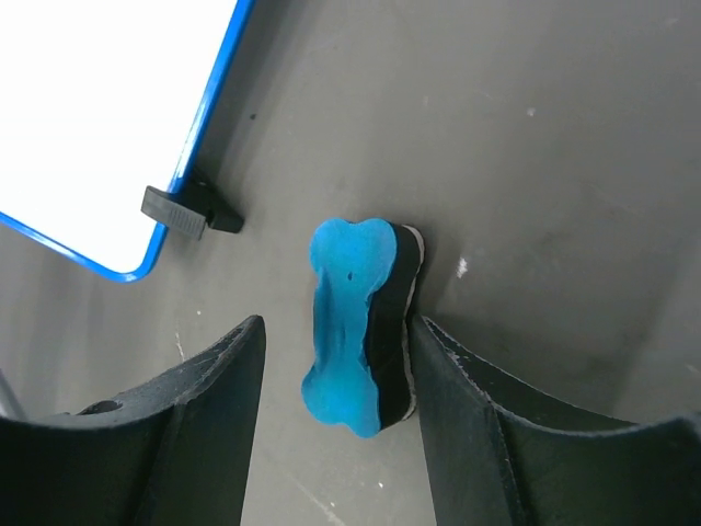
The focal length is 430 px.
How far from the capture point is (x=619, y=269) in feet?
0.38

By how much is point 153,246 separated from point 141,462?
179 mm

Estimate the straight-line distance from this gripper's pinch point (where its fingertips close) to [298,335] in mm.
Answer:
49

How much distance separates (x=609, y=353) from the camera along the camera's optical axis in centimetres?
11.8

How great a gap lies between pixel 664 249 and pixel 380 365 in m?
0.09

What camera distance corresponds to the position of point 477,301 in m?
0.14

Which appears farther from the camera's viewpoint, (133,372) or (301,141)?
(133,372)

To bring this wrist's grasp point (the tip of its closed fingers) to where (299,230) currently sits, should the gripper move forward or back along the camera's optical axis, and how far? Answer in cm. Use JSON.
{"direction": "forward", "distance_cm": 4.4}

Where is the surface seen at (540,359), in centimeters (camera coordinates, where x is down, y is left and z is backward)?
(2.8, -5.8, -13.0)

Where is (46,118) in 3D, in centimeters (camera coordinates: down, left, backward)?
(-7.1, 14.6, -20.3)

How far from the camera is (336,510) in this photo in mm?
180

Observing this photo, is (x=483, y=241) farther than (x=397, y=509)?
No

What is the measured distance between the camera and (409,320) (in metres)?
0.16

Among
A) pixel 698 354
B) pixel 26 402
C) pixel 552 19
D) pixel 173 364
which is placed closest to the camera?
pixel 698 354

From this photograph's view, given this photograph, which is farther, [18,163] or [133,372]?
[133,372]

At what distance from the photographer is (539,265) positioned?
5.12 inches

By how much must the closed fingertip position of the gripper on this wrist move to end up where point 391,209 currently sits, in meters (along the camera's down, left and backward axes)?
(-0.042, -0.019, -0.014)

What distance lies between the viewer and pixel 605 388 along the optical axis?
11.9 centimetres

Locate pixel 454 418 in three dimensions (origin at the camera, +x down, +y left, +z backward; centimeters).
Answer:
(3.1, -2.1, -8.9)

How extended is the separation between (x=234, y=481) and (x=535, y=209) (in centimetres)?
11.6

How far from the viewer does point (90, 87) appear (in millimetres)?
196

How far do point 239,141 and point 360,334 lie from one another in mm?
130

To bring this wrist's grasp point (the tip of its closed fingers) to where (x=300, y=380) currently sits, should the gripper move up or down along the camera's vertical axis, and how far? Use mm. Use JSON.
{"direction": "down", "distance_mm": 31}

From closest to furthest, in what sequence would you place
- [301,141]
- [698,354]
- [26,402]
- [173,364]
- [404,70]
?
1. [698,354]
2. [404,70]
3. [301,141]
4. [173,364]
5. [26,402]

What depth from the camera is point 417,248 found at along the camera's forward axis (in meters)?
0.15

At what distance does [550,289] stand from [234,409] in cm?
9.7

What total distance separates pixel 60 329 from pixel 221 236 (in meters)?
0.25
